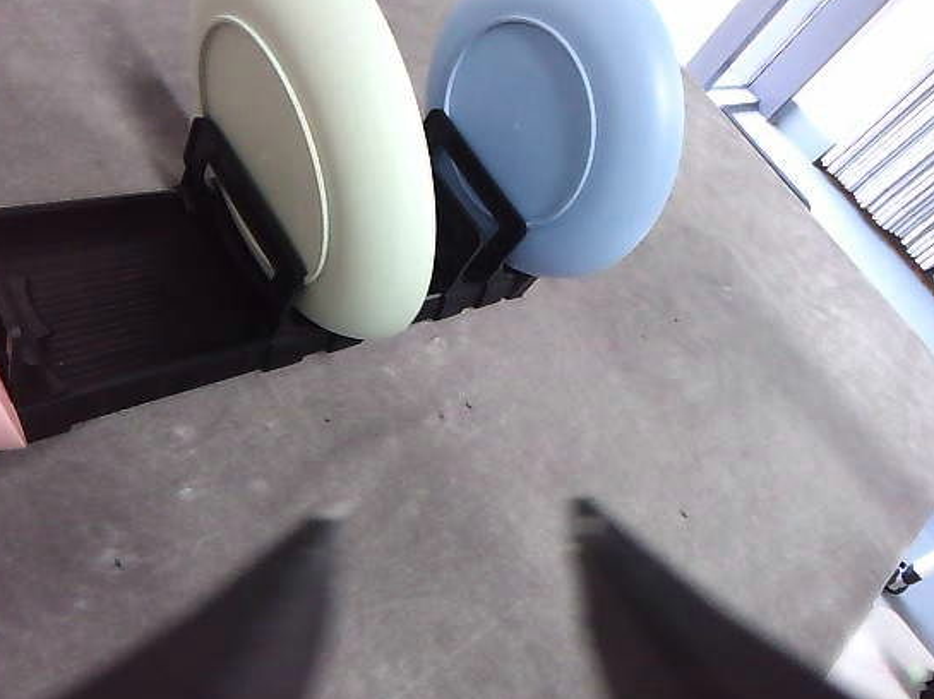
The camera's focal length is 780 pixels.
* **the blue plate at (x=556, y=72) offset from gripper (L/R):** Right: 0.05 meters.
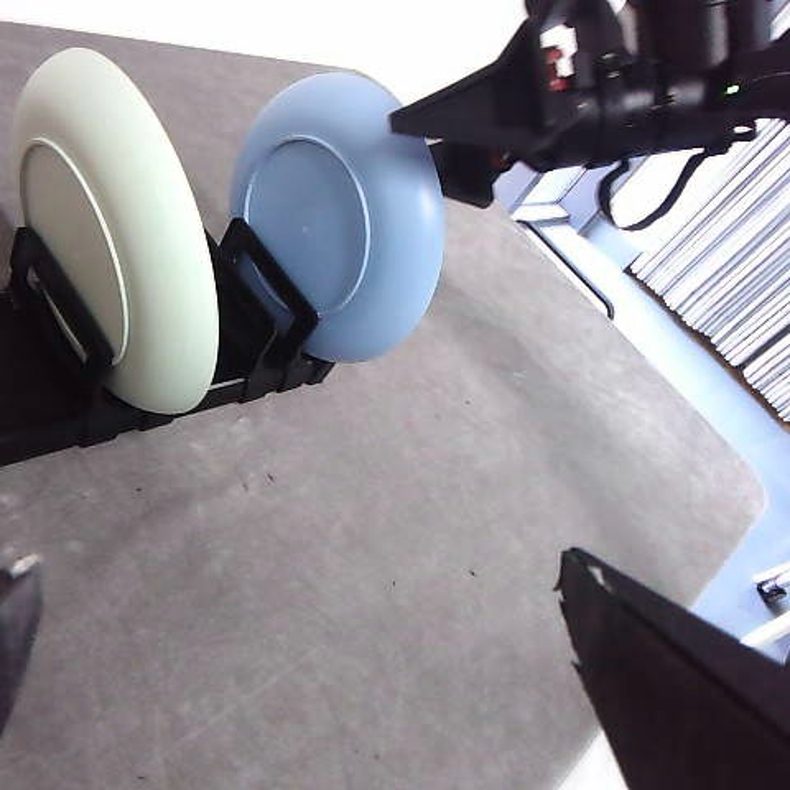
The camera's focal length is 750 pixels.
* **the blue plate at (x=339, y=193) offset from gripper (L/R):** Right: 0.02 meters.
